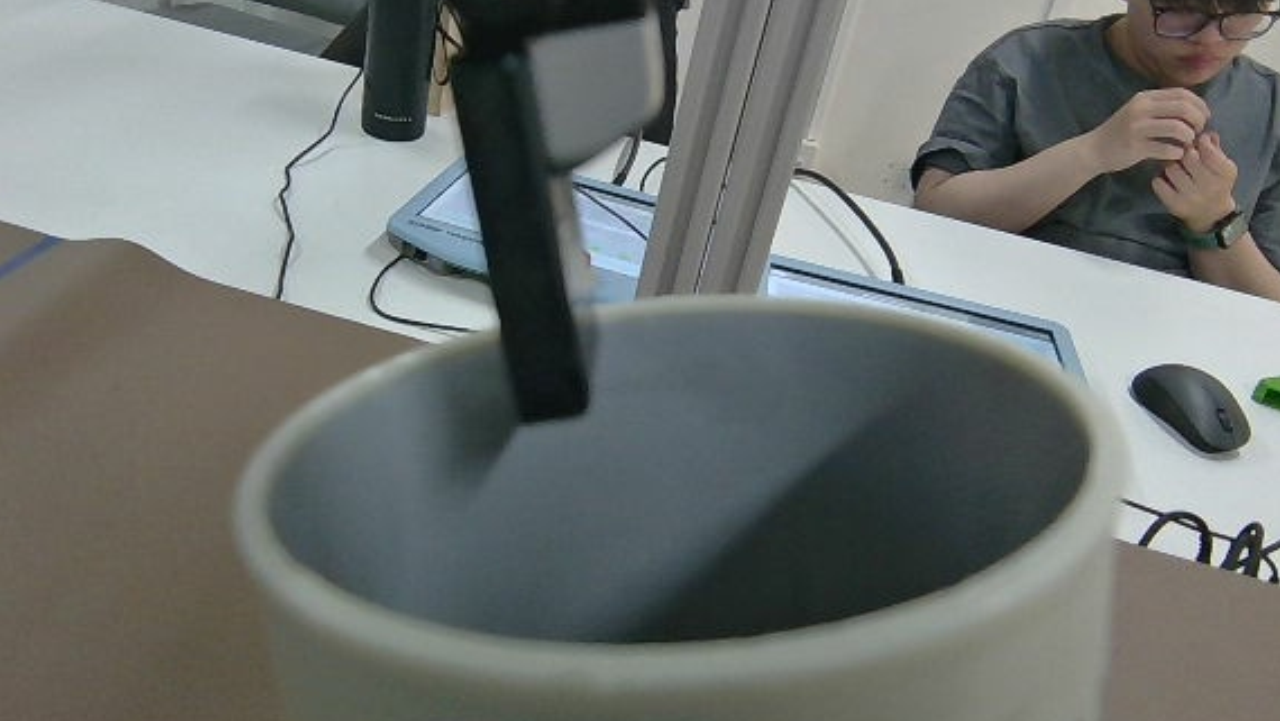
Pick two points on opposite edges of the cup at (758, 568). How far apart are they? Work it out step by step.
Actual span ≈ 7.6 cm
Endpoints: (248, 568), (1110, 568)
Span in the image = 1110 - 248 = 862 px
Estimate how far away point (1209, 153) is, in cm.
118.3
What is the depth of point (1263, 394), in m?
0.973
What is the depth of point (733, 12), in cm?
46.9
